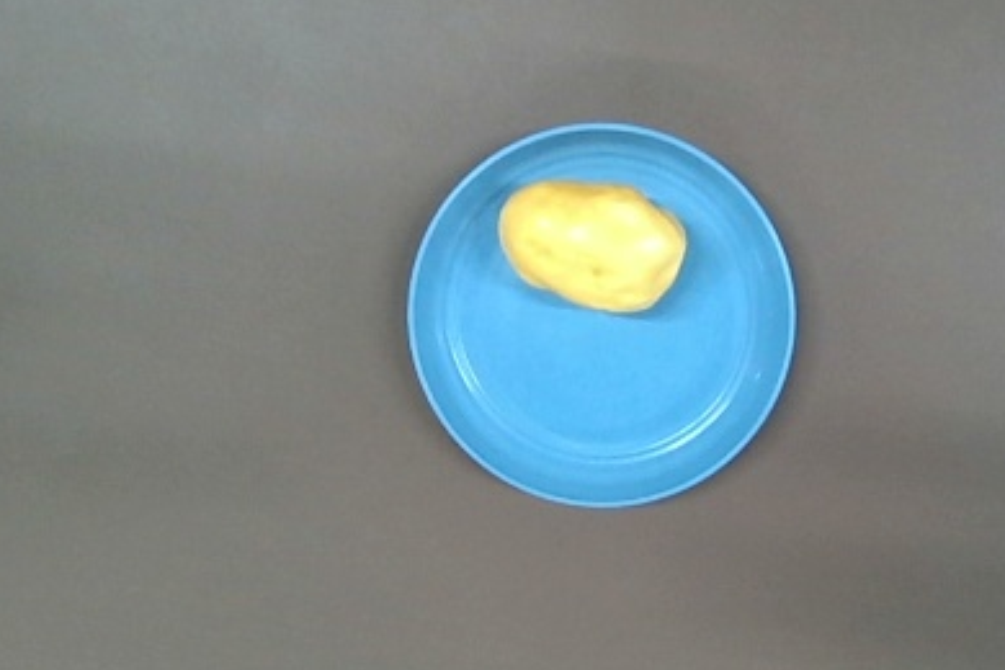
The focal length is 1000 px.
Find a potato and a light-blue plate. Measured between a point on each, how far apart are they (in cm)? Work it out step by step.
Potato: at (591, 240), depth ≈ 47.0 cm
Light-blue plate: at (606, 416), depth ≈ 53.0 cm
Difference across the image ≈ 8.6 cm
Depth difference = 53.0 - 47.0 = 6.0 cm
Straight-line distance = √(difference across the image² + depth difference²) = √(8.6² + 6.0²) = 10.5 cm
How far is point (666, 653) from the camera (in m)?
0.56
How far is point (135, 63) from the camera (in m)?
0.52
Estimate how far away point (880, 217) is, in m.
0.52
